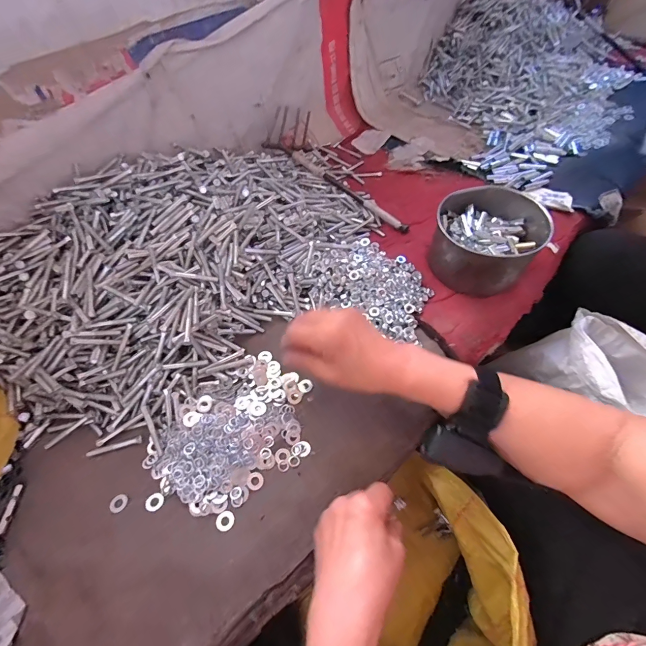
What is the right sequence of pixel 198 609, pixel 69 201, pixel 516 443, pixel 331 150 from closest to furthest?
pixel 198 609
pixel 516 443
pixel 69 201
pixel 331 150

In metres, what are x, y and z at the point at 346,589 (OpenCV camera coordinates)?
(0.017, 0.193, 0.238)

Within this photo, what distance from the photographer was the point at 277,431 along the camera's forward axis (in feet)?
1.215

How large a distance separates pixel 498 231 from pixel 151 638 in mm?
593

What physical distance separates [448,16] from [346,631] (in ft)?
3.870

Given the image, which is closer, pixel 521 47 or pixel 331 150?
pixel 331 150

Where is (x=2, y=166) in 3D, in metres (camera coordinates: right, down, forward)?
(-0.391, -0.190, 0.405)

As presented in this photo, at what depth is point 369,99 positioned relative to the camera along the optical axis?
0.762m

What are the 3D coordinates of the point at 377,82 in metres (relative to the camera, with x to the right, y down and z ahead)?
(0.121, -0.542, 0.779)

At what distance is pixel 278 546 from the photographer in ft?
1.009

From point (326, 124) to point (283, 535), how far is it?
758 millimetres

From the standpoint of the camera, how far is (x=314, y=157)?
26.34 inches

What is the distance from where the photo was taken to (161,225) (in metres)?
0.441

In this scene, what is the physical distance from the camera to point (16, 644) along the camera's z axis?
0.853 ft

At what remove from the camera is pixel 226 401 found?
0.377m

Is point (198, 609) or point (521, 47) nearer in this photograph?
point (198, 609)

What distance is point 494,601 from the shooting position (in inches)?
13.69

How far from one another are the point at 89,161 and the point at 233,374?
355 mm

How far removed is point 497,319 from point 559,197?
279mm

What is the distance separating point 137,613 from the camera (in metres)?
0.270

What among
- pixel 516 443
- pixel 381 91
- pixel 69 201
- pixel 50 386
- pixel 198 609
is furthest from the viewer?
pixel 381 91

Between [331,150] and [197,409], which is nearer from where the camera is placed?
[197,409]
